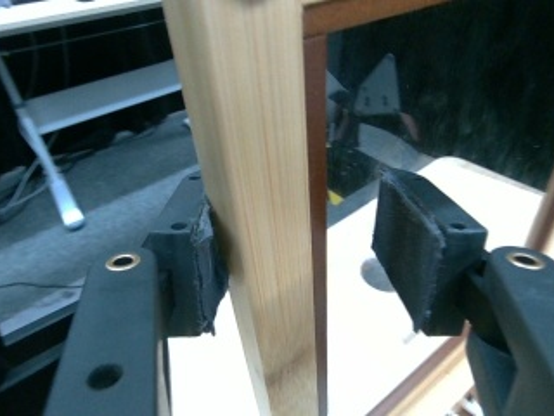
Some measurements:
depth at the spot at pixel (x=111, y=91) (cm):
174.6
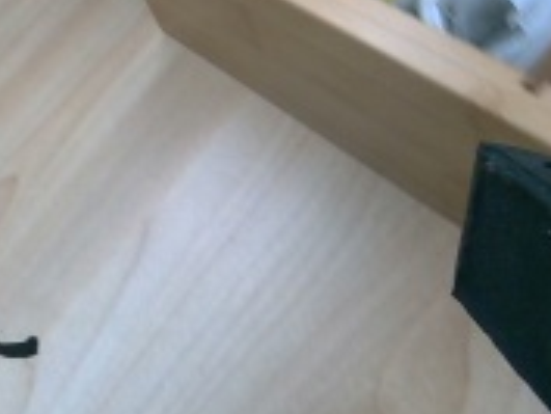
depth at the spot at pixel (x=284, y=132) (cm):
24.8
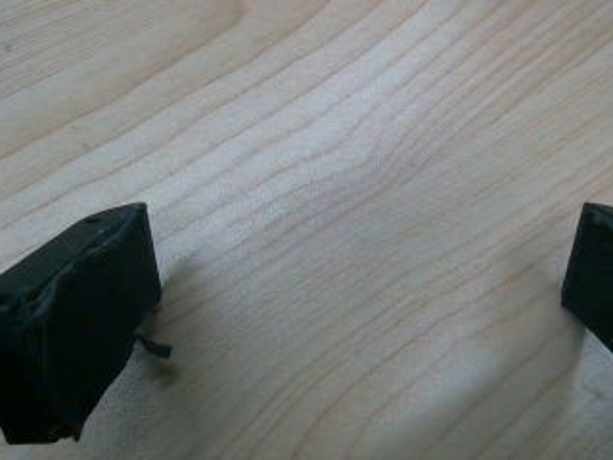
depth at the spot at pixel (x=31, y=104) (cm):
11.9
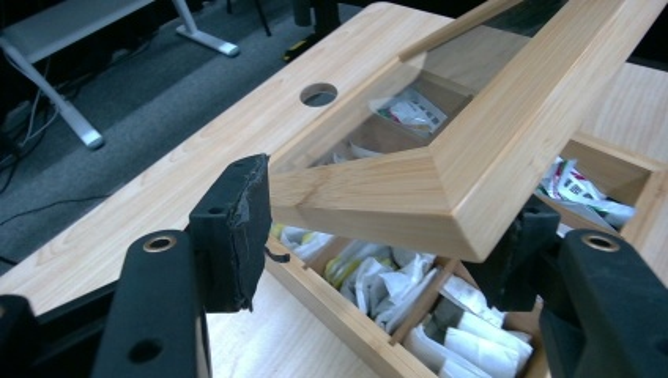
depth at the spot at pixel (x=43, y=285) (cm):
32.3
